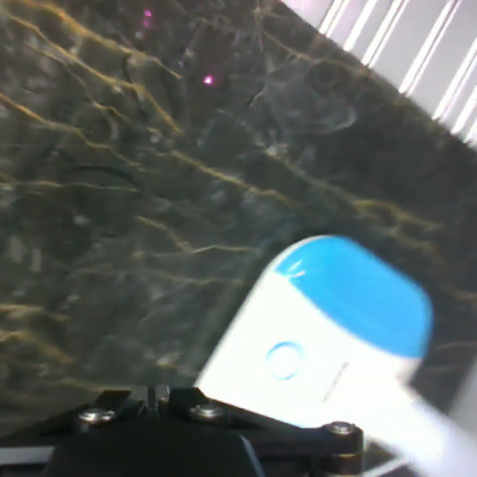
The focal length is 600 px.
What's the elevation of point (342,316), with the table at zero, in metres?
0.030 m
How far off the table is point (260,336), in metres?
0.016 m
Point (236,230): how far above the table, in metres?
0.000 m
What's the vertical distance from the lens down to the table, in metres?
0.289 m
